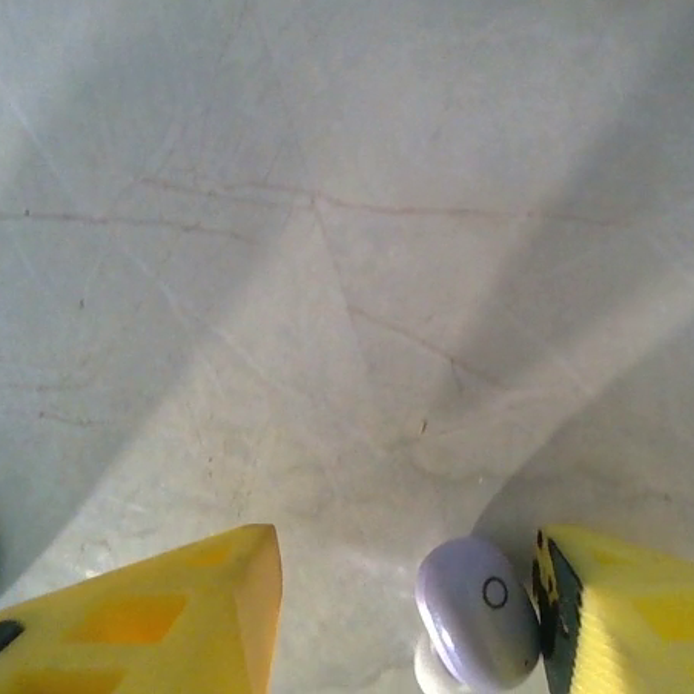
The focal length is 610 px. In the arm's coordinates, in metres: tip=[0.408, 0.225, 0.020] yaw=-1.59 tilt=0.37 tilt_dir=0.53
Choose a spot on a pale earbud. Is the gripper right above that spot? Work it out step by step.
Pale earbud: pixel (473, 604)
Spot straight below the gripper: (412, 541)
Error right in the image ~ 0.010 m
Error up in the image ~ -0.002 m
Image right, in the arm's axes = (cos(yaw), sin(yaw)) = (cos(-1.59), sin(-1.59)) = (-0.019, -1.000)
Image up, in the arm's axes = (-sin(yaw), cos(yaw)) = (1.000, -0.019)
Move = error right * image right + error up * image up = 0.010 * (-0.019, -1.000) + (-0.002) * (1.000, -0.019) = (-0.002, -0.010) m
Target = tip + move = (0.408, 0.225) + (-0.002, -0.010) = (0.406, 0.215) m
Length of the move = sqrt((-0.002)**2 + (-0.010)**2) = 0.010 m
Lined up (within 0.02 m)? 0.010 < 0.02, so yes
